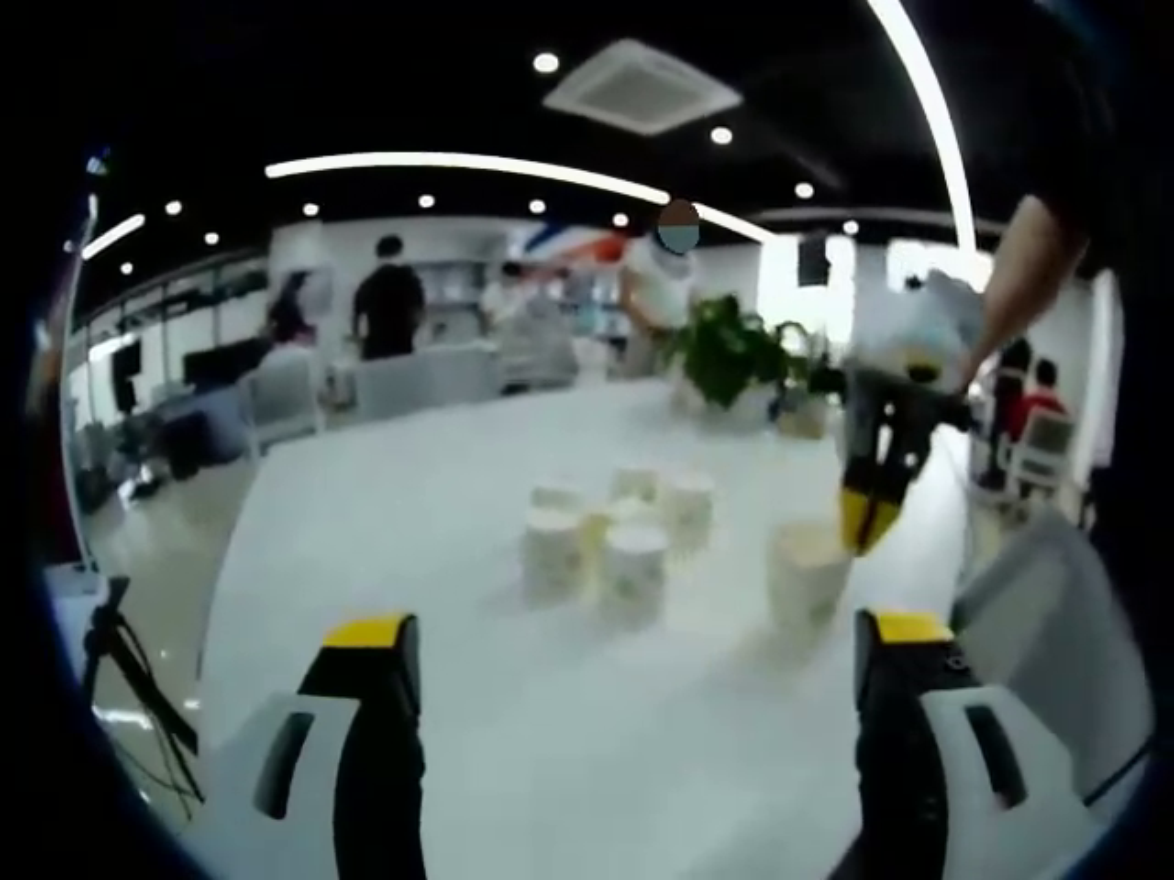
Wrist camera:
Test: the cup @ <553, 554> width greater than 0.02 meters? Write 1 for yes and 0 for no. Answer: 1
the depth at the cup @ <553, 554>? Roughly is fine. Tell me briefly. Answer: The z-distance from the camera to the cup @ <553, 554> is 0.3 meters.
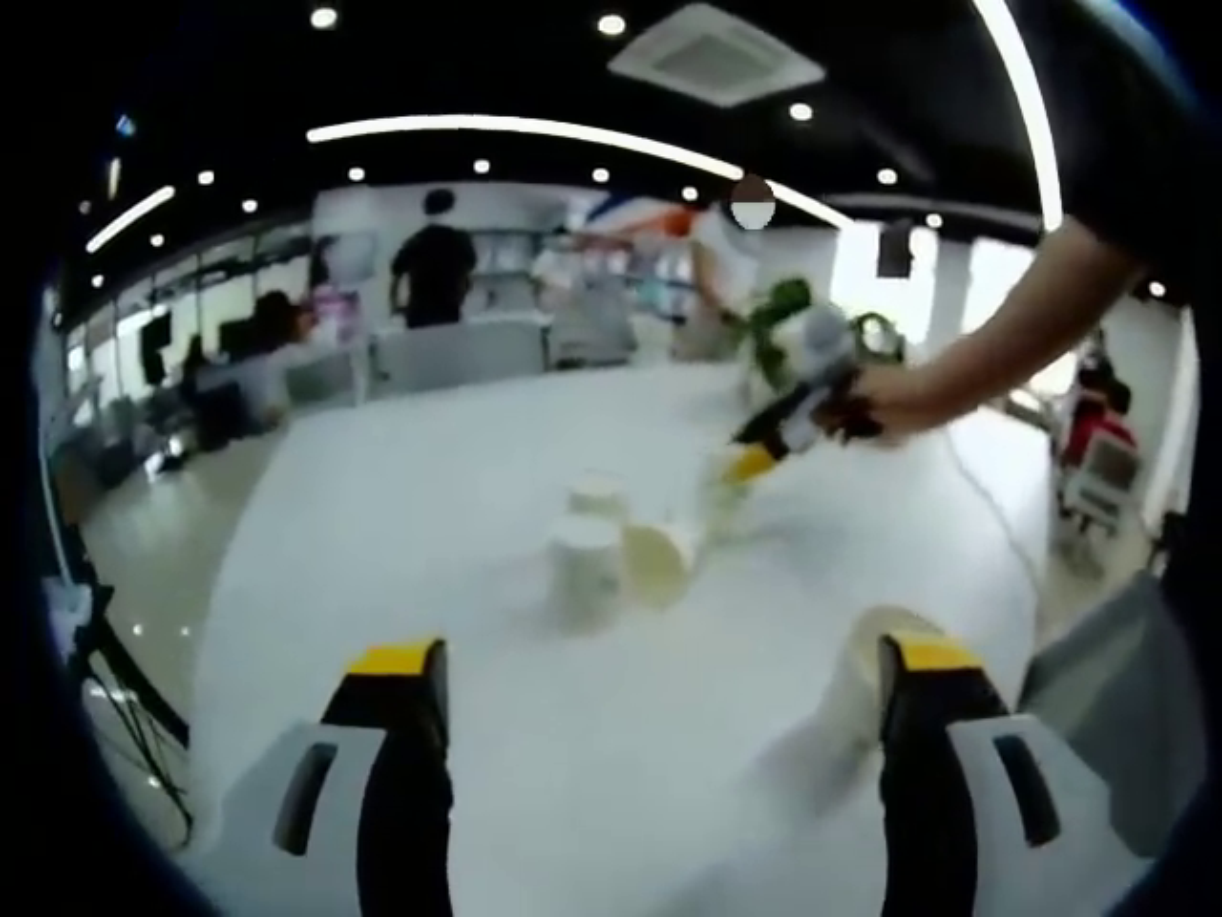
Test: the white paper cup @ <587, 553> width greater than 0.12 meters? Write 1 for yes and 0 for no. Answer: 0
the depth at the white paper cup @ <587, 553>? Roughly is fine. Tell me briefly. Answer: The z-distance from the camera to the white paper cup @ <587, 553> is 0.3 meters.
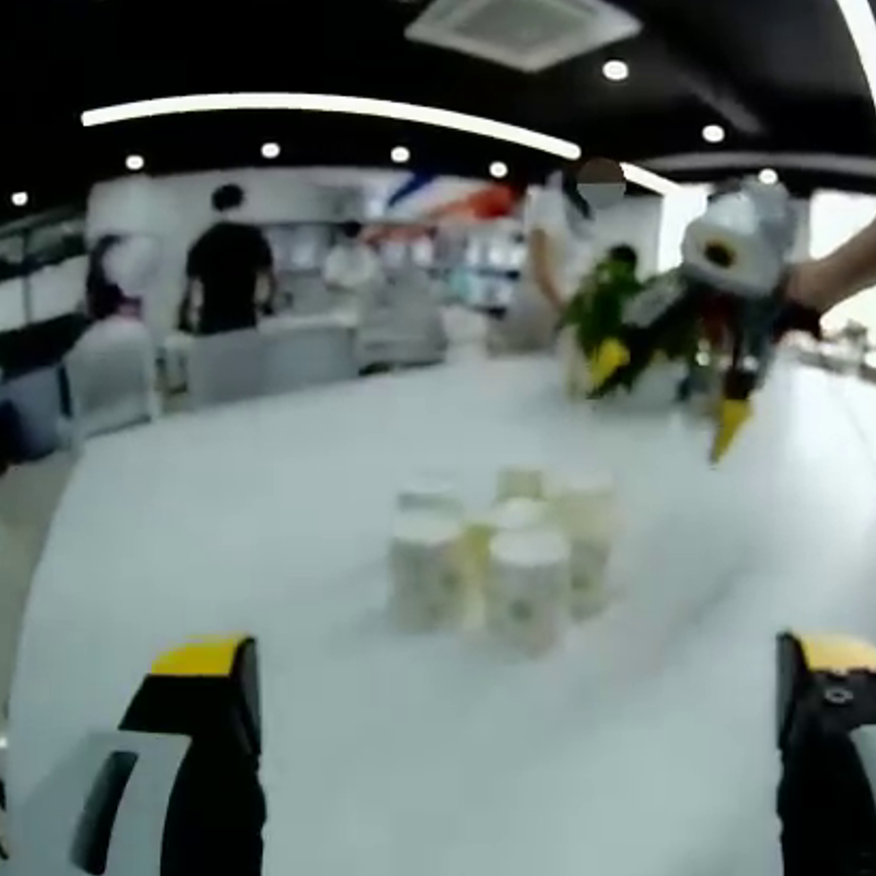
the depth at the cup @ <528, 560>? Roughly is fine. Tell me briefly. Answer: The z-distance from the camera to the cup @ <528, 560> is 0.3 meters.
